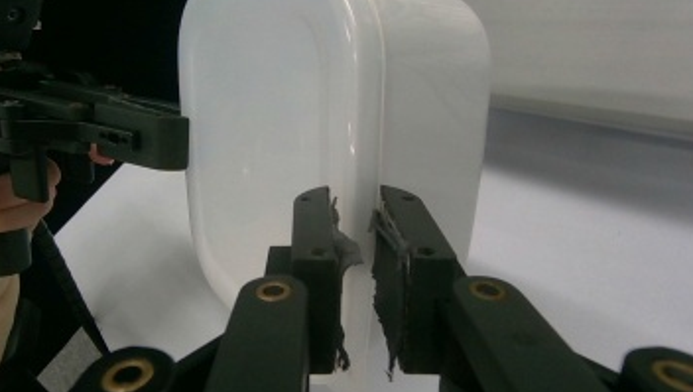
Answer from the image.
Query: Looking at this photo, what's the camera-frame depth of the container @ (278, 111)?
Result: 146mm
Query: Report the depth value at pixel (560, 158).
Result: 241mm
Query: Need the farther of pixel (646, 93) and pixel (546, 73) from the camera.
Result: Pixel (546, 73)
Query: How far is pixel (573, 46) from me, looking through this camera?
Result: 264mm
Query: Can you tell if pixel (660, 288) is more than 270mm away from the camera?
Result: No
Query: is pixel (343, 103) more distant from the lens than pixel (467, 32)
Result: No
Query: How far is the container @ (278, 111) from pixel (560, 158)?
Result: 169mm
